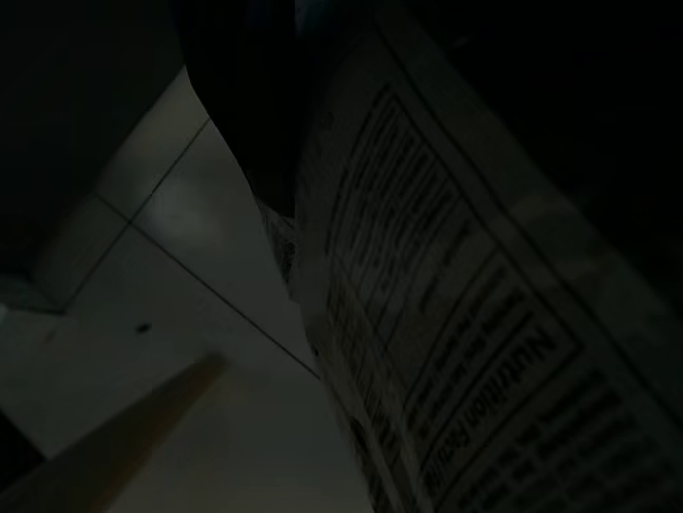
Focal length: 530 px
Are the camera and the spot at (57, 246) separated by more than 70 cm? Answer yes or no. Yes.
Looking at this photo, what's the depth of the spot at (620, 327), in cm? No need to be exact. 6 cm.
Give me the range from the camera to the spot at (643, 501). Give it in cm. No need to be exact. 6 cm.
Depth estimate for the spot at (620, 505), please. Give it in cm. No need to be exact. 6 cm.
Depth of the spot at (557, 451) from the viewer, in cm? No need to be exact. 7 cm.
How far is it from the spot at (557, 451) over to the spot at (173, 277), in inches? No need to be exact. 32 in.
